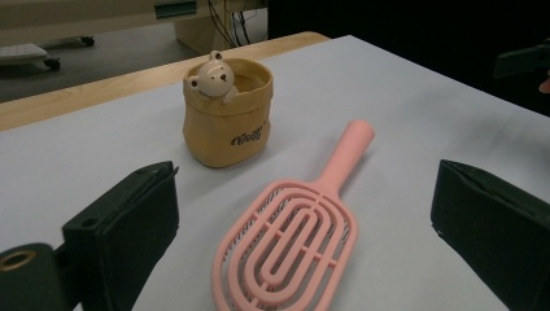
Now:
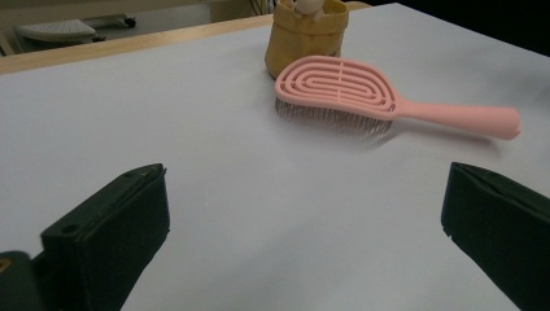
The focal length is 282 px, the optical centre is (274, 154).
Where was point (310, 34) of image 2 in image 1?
[223, 116]
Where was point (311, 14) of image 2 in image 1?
[220, 96]
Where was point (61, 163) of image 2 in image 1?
out of view
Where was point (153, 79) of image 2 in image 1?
[41, 168]
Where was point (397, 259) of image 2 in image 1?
out of view
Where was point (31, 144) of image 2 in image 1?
out of view
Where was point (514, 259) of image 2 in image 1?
on the gripper
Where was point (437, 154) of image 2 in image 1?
[375, 258]
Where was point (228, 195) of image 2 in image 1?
out of view
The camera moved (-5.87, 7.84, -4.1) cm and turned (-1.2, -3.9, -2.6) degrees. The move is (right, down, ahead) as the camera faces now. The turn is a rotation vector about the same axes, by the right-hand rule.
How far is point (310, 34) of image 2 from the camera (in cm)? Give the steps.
Match in image 1: (223, 116)
Lens distortion: small
Corrected for the turn = (223, 116) rotated by (1.2, 3.9, 2.6) degrees = (244, 109)
Shift in y = 109 − 34 = 75 px
Pixels from centre = 109 − 154 = -45 px
Depth = (focal length × move down − pixels from centre × move ahead) ÷ shift = (282 × 7.84 − (-45) × (-4.1)) ÷ 75 = (2210.88 − 184.5) ÷ 75 = 2026.38 ÷ 75 = 27.0 cm
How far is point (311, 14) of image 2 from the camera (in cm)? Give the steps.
Match in image 1: (220, 96)
Lens distortion: small
Corrected for the turn = (220, 96) rotated by (1.2, 3.9, 2.6) degrees = (242, 89)
Shift in y = 89 − 14 = 75 px
Pixels from centre = 89 − 154 = -65 px
Depth = (focal length × move down − pixels from centre × move ahead) ÷ shift = (282 × 7.84 − (-65) × (-4.1)) ÷ 75 = (2210.88 − 266.5) ÷ 75 = 1944.38 ÷ 75 = 25.9 cm
